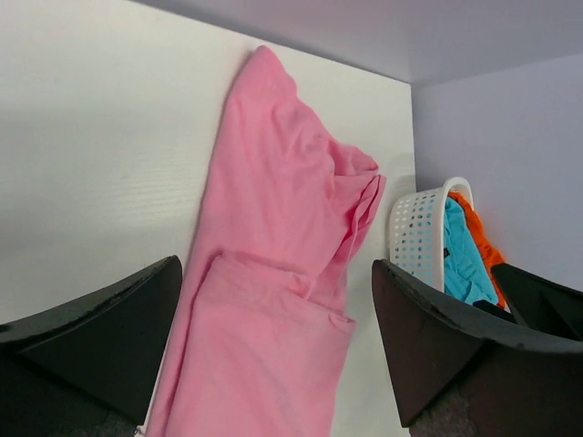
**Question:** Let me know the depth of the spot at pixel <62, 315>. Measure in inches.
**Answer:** Estimated at 3.3 inches.

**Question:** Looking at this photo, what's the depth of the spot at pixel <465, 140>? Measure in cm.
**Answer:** I'd say 64.5 centimeters.

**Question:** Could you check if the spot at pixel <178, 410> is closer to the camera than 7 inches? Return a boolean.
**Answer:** False

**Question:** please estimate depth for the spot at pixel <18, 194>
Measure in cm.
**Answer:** 18.4 centimeters from the camera.

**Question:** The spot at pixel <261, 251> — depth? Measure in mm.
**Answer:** Maybe 313 millimeters.

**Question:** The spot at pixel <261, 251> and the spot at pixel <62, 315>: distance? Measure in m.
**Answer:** Straight line: 0.231 meters.

